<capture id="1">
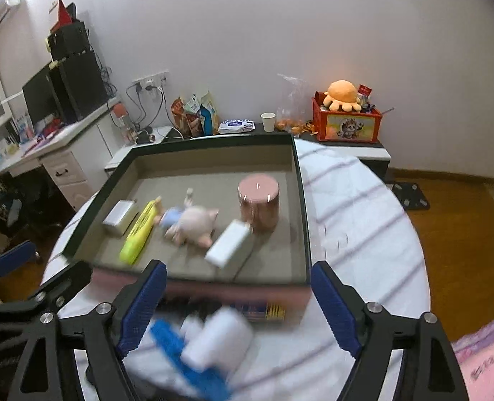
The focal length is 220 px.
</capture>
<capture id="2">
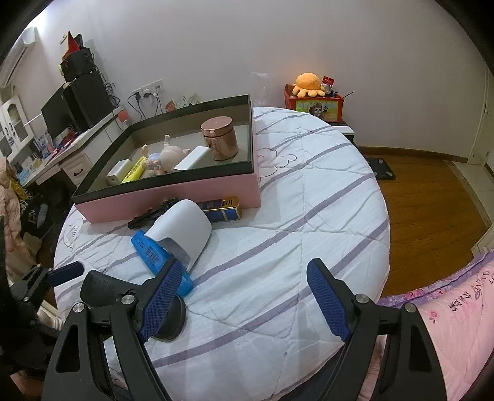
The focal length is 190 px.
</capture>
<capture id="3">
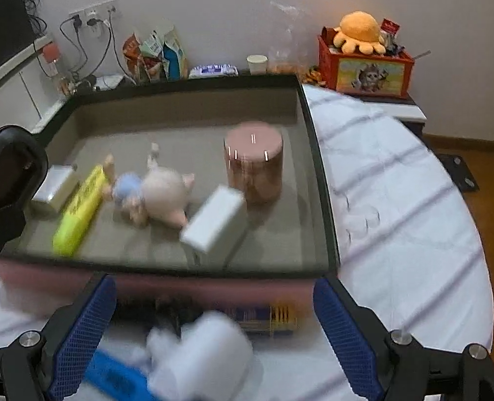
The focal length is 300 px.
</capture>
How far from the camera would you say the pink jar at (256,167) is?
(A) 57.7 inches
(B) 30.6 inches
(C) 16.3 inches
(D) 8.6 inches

D

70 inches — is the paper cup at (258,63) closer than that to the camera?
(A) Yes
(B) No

A

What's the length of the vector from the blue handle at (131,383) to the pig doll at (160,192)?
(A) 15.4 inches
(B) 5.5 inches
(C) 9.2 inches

B

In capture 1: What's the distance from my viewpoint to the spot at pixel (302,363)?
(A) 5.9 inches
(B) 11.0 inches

A

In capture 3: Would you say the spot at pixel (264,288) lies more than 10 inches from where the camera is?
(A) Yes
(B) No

B

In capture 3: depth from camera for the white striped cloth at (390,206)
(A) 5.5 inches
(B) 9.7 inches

B

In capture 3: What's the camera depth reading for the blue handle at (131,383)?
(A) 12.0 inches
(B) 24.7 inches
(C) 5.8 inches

C

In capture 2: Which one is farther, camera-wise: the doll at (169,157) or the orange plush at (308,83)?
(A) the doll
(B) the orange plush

B

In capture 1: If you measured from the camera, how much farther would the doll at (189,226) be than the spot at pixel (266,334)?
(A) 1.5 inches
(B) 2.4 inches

B

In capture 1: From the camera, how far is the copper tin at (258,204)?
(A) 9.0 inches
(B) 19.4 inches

A

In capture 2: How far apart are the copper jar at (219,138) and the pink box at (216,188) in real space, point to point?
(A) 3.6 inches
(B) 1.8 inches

A

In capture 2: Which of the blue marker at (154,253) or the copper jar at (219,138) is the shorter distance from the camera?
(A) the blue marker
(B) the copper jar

A

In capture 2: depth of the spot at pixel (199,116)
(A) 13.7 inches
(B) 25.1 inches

A

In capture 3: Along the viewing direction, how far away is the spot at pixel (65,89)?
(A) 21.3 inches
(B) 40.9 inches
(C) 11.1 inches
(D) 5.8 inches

B

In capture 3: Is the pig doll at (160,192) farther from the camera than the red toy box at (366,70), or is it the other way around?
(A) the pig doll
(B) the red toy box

B

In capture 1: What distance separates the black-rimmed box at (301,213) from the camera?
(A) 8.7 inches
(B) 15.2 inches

A

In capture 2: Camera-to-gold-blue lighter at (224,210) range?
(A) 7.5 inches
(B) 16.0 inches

A

